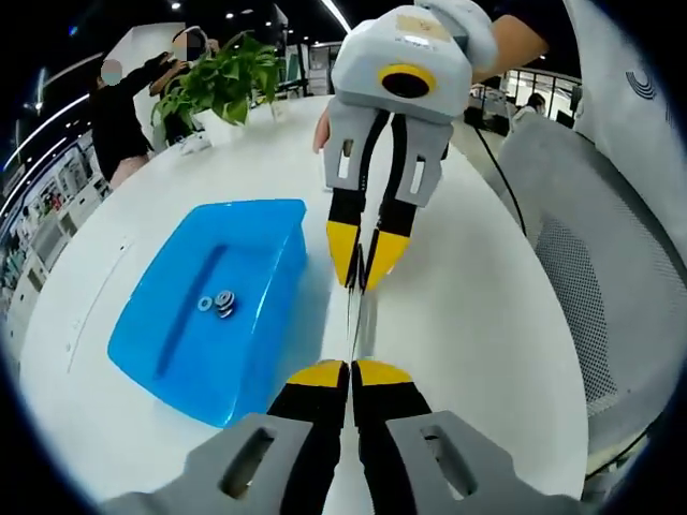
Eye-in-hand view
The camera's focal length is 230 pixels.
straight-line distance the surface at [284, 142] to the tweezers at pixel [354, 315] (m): 0.474
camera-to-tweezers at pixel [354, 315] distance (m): 0.163
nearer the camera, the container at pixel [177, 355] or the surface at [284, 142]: container at pixel [177, 355]
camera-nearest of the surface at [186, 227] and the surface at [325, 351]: surface at [325, 351]
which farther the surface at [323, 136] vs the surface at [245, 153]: surface at [245, 153]
